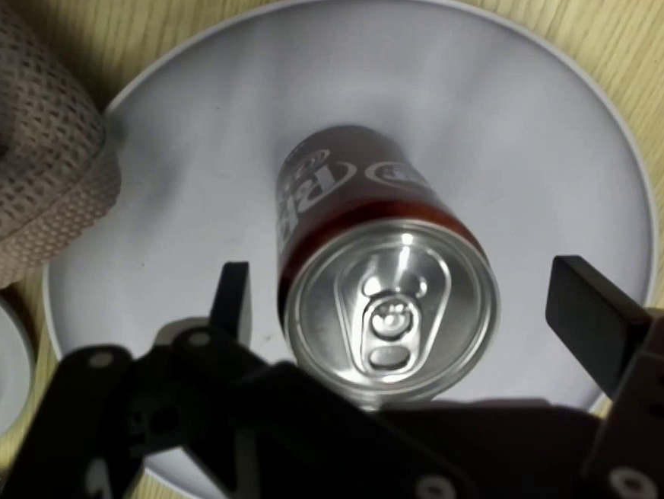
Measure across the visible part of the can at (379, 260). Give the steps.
Physical size ≈ 5.2 cm
Edges: (286, 339), (445, 206)
Apparent size = √((445 − 286)² + (339 − 206)²) = 207 px
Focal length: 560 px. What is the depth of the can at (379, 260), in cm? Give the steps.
Depth = focal length × physical size / apparent size = 560 × 5.2 / 207 = 14.1 cm
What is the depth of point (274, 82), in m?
0.21
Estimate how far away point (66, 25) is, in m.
0.21
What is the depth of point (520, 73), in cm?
21.4
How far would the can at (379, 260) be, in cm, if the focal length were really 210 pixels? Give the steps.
Depth = focal length × physical size / apparent size = 210 × 5.2 / 207 = 5.3 cm
